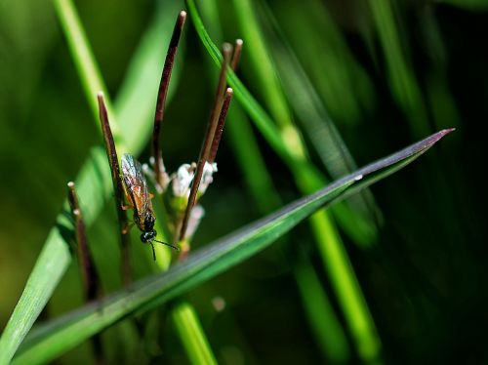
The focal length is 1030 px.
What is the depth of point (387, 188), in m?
0.122
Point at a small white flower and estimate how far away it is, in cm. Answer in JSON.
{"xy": [183, 181], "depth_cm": 9.3}
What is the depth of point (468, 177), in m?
0.123
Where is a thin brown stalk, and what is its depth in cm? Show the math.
Position in the image: (208, 139)
Endpoints: (183, 254), (229, 45)
Apparent size = sqrt((229 - 183)^2 + (254 - 45)^2) = 214 px
True size ≈ 1.7 cm
Depth = focal length * true size / apparent size = 1030 * 1.7 / 214 = 8.2 cm
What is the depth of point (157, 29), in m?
0.120
